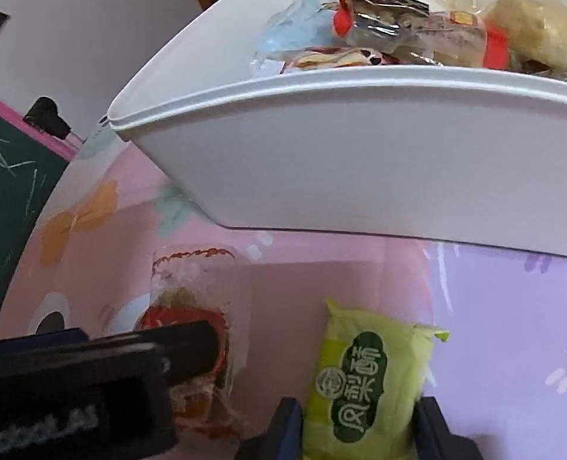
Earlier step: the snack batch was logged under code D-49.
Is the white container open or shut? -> The white container is open at the top.
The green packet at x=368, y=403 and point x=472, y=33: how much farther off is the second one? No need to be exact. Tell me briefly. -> Roughly 23 mm farther from the camera.
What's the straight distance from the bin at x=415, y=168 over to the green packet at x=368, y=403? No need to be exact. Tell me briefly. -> Roughly 77 mm in a straight line.
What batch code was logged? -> Code D-49
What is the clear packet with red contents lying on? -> It is lying on the patterned pink and purple surface.
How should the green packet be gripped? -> Close the jaws gently on its sides so the wrapper and contents aren't crushed.
